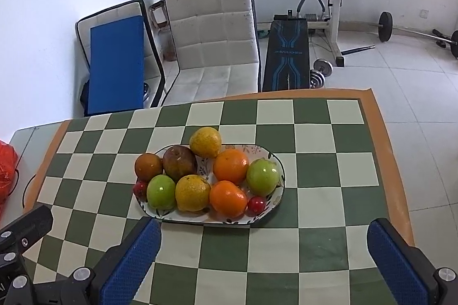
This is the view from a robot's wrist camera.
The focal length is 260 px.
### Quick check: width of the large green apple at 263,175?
Approximately 5.3 cm.

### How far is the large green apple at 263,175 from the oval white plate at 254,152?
Approximately 8.0 cm.

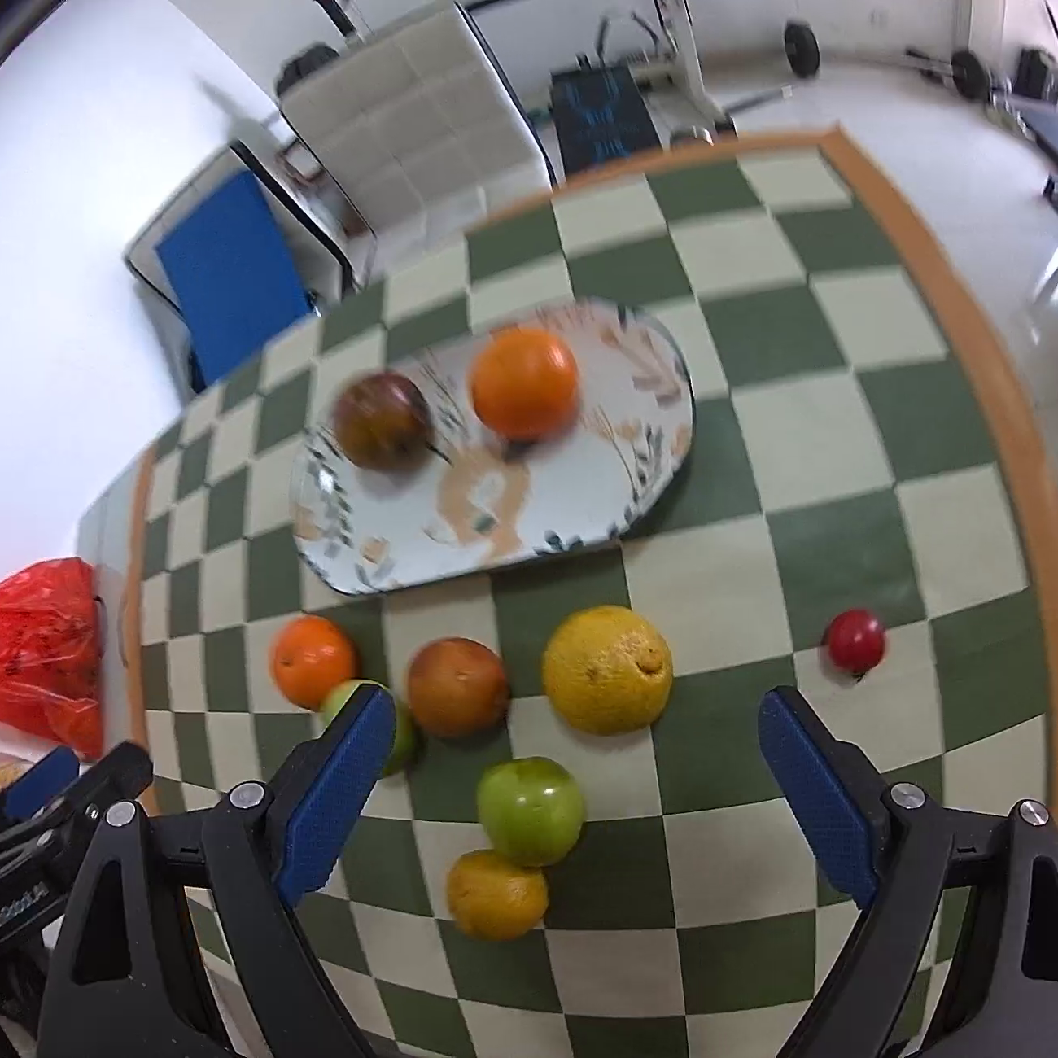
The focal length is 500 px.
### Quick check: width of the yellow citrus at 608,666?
Approximately 5.9 cm.

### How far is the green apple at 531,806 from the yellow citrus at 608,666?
Approximately 8.0 cm.

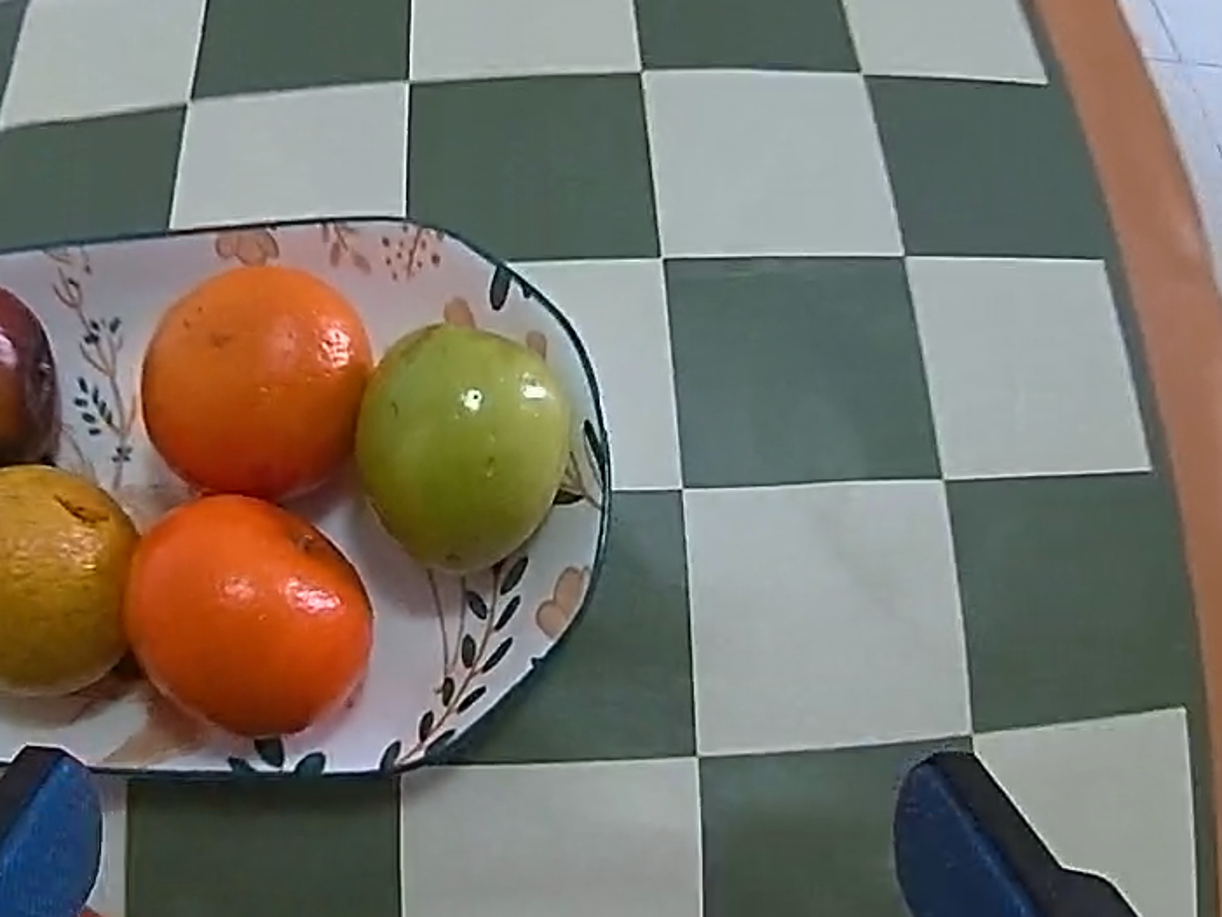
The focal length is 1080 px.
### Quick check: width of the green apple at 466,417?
Approximately 5.1 cm.

